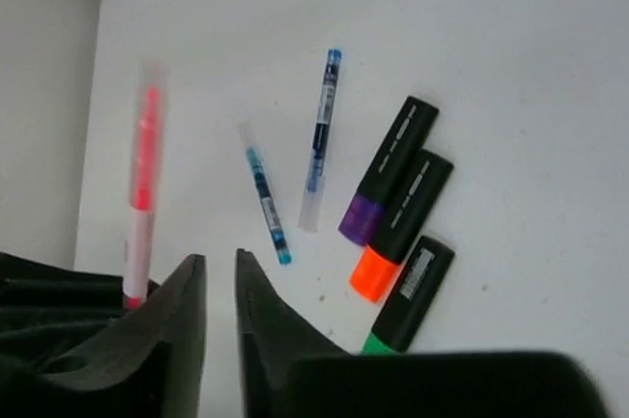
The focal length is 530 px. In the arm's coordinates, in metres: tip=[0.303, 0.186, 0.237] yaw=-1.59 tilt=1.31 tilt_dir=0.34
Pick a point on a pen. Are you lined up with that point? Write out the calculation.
Pen: pixel (309, 217)
Spot straight below the gripper: (555, 290)
Gap right in the picture ≈ -0.172 m
Gap up in the picture ≈ 0.070 m
Picture right, in the arm's axes = (cos(yaw), sin(yaw)) = (cos(-1.59), sin(-1.59)) = (-0.019, -1.000)
Picture up, in the arm's axes = (-sin(yaw), cos(yaw)) = (1.000, -0.019)
Move = gap right × picture right + gap up × picture up = -0.172 × (-0.019, -1.000) + 0.070 × (1.000, -0.019) = (0.073, 0.171) m
Goal = tip + move = (0.303, 0.186) + (0.073, 0.171) = (0.376, 0.357) m
Distance to move = √(0.073² + 0.171²) = 0.186 m
Lined up (within 0.02 m)? 0.186 ≥ 0.02, so no
